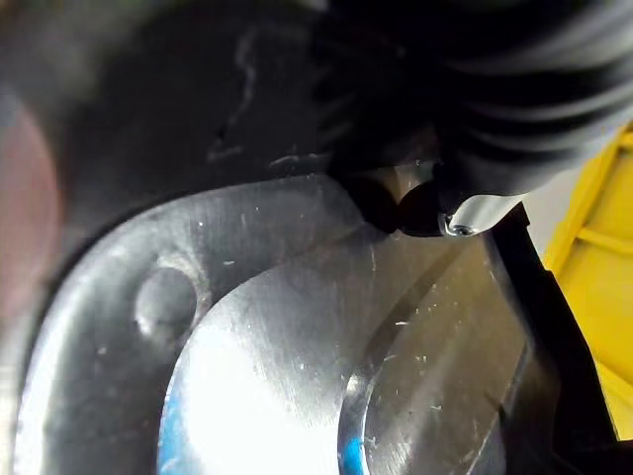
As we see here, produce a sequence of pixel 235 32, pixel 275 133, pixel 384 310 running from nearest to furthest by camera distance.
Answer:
pixel 235 32 < pixel 275 133 < pixel 384 310

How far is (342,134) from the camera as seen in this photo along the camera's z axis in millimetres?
98

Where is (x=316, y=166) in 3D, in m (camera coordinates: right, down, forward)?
(-0.003, -0.029, 0.106)

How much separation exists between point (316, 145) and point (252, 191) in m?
0.026

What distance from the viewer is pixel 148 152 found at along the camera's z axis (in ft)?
0.244

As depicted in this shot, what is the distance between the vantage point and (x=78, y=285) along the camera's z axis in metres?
0.071

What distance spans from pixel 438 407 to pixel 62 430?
0.417ft

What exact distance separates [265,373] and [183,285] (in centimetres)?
3.5

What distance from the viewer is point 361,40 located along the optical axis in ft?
0.238

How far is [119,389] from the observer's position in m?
0.073

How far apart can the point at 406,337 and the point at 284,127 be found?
9.4 cm

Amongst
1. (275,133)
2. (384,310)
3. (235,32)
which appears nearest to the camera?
(235,32)

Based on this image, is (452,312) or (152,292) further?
(452,312)

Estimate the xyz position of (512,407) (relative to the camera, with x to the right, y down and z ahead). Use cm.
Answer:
(9.4, 7.9, 15.1)

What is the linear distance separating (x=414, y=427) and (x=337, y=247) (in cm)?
7.5

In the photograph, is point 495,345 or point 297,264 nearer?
point 297,264

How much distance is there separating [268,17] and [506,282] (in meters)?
0.170

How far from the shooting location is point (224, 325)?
86mm

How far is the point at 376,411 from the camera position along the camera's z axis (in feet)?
0.353

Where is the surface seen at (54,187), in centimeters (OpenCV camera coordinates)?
(-5.9, -1.3, 6.6)

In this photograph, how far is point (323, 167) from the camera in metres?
0.107

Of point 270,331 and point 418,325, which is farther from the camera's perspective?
point 418,325

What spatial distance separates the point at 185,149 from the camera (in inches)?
3.09
